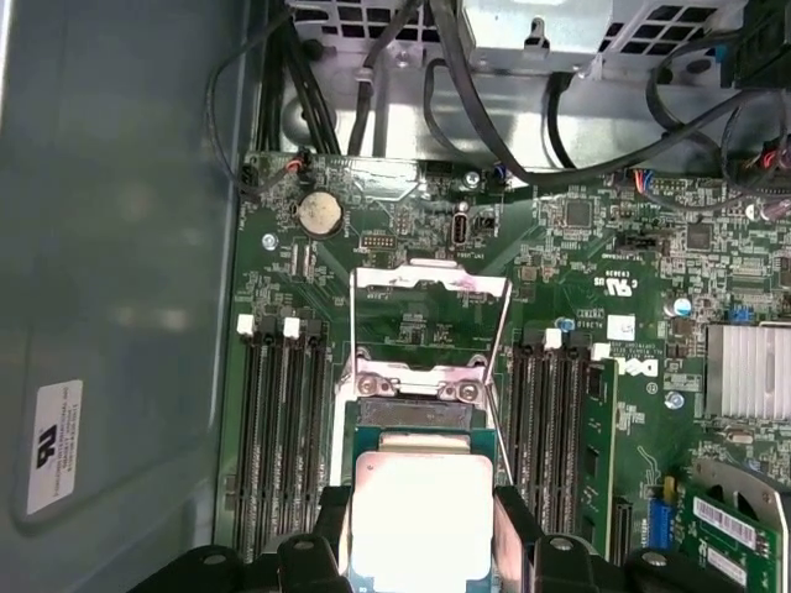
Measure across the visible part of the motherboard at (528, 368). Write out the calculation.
True size: about 23.3 cm
Edges: (226, 354), (737, 378)
Size in pixels = sqrt((737 - 226)^2 + (378 - 354)^2) = 512 px
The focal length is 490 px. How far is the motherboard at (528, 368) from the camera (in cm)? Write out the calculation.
Distance = focal length * true size / size in pixels = 490 * 23.3 / 512 = 22.3 cm
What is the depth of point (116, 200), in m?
0.133
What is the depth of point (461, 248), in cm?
23.3
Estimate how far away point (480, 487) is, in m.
0.147
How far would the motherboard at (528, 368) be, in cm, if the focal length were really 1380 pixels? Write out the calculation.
Distance = focal length * true size / size in pixels = 1380 * 23.3 / 512 = 62.8 cm
